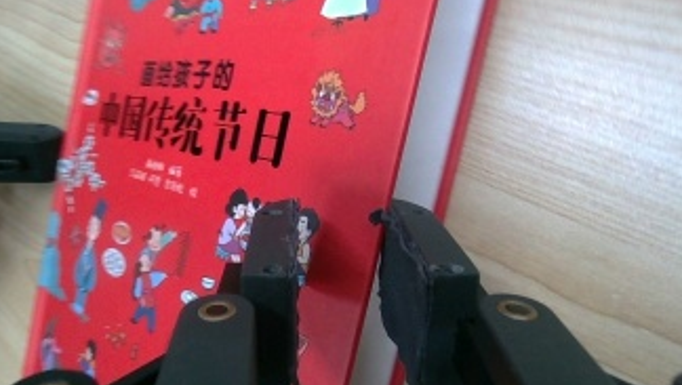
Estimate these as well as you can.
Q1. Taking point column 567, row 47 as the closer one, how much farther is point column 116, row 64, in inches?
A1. Something like 2.3 in.

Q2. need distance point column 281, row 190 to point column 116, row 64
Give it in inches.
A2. roughly 4.3 in

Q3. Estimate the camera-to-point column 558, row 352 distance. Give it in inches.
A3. 2.5 in from the camera.

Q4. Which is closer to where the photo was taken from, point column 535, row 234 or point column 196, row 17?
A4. Point column 535, row 234 sits closer.

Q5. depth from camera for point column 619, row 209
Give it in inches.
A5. About 4.9 in.

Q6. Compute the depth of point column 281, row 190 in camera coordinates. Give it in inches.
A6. Looks like 5.5 in.

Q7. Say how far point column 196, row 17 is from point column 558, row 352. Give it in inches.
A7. About 6.5 in, straight-line.

